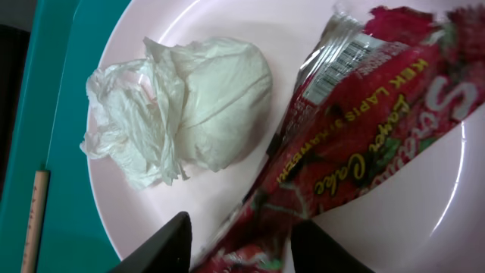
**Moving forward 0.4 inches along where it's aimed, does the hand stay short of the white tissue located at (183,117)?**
yes

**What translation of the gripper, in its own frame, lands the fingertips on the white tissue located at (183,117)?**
Move the gripper 2.4 centimeters to the left, 3.5 centimeters up and 2.6 centimeters forward.

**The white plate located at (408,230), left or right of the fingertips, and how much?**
About 6.4 centimeters to the right, I think.

